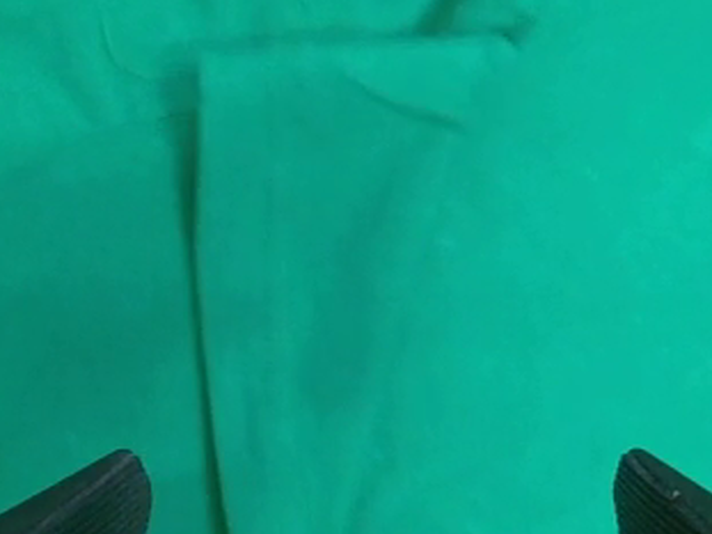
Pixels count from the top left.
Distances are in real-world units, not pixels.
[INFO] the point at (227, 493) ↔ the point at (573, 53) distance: 0.15 metres
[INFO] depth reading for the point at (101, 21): 0.21 metres
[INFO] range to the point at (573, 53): 0.26 metres
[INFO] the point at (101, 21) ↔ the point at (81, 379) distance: 0.08 metres
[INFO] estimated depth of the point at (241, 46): 0.22 metres
